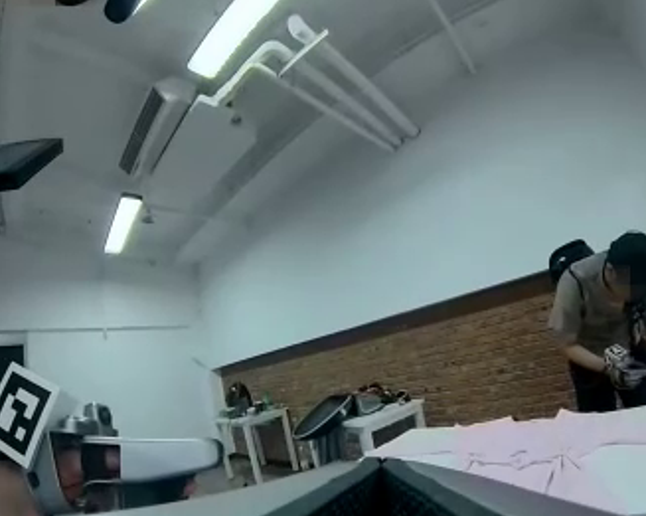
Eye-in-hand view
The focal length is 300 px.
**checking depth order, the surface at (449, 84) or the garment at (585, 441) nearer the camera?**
garment at (585, 441)

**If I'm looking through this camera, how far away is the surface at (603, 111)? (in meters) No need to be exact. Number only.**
1.3

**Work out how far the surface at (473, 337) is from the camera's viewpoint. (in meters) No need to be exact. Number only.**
1.8

